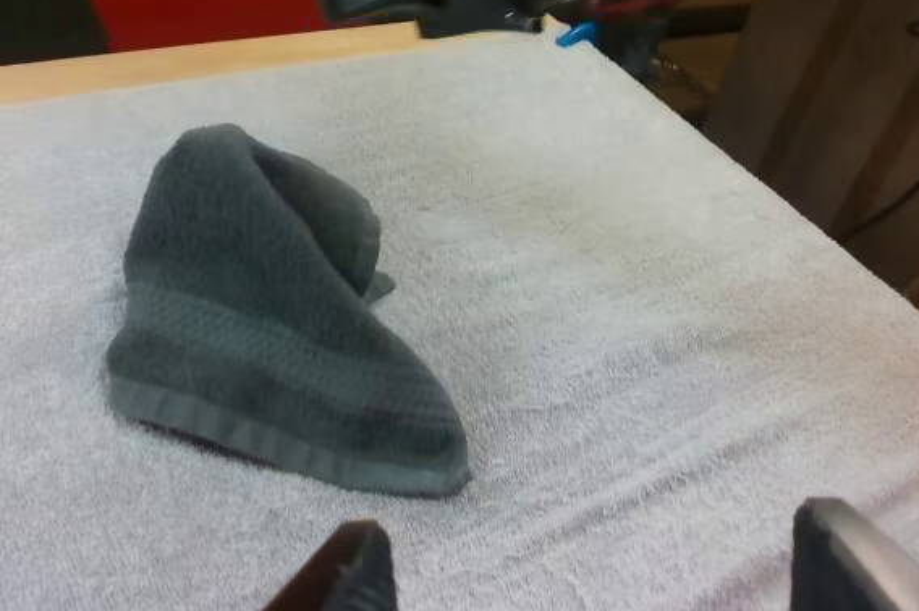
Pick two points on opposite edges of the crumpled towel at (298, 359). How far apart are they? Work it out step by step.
Actual size ≈ 15.3 cm
Endpoints: (264, 463), (355, 192)
Size in the image = √((355 − 264)² + (463 − 192)²) = 286 px
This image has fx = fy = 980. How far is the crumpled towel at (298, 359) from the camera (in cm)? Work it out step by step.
Distance from the camera = focal length × actual size ÷ size in the image = 980 × 15.3 ÷ 286 = 52.4 cm
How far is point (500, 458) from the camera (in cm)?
51.0
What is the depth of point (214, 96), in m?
0.699
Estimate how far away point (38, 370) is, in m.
0.484
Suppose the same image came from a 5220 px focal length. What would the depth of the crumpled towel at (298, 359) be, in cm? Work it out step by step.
Distance from the camera = focal length × actual size ÷ size in the image = 5220 × 15.3 ÷ 286 = 279.3 cm
